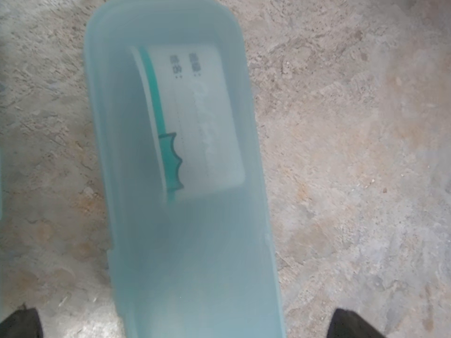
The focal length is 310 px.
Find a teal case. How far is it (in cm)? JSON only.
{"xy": [191, 257], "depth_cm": 13.3}
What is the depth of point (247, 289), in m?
0.143
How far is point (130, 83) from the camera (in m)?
0.125
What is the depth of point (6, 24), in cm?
12.6
